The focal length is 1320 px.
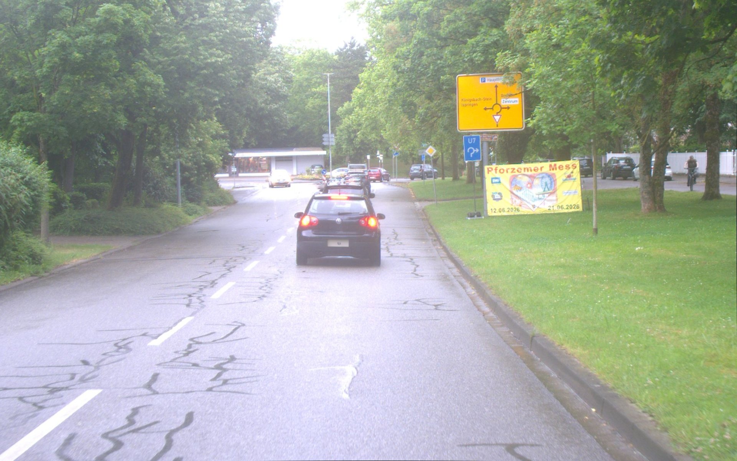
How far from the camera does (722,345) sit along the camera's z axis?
11395 mm

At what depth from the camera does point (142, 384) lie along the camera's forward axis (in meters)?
10.5

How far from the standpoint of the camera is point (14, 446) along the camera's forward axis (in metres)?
7.91

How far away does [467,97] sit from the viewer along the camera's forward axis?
54116 mm

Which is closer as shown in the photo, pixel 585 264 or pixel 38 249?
pixel 585 264

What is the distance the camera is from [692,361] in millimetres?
10581

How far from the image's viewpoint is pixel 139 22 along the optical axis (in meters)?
32.6

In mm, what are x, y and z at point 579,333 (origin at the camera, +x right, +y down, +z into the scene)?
(2060, 1029, 12711)

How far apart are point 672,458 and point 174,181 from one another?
165 feet

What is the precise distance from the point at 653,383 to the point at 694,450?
208 centimetres

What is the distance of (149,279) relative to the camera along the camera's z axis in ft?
75.4

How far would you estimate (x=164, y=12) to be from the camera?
116 feet

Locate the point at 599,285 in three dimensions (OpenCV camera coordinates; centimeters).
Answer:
(319, 80, 1792)

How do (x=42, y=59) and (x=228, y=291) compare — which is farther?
(x=42, y=59)

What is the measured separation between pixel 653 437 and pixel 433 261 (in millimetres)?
19677

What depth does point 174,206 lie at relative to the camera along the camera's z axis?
170 feet

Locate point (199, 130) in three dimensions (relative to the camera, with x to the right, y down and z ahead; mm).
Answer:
(-6850, -3894, 54134)

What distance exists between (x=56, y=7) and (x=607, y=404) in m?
24.8

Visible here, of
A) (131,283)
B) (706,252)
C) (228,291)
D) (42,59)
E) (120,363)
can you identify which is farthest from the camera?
(42,59)

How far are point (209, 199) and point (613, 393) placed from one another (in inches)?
2146

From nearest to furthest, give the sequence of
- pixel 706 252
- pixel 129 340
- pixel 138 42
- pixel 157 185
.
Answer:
1. pixel 129 340
2. pixel 706 252
3. pixel 138 42
4. pixel 157 185

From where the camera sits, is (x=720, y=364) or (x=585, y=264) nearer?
(x=720, y=364)

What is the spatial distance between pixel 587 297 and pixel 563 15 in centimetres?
2060
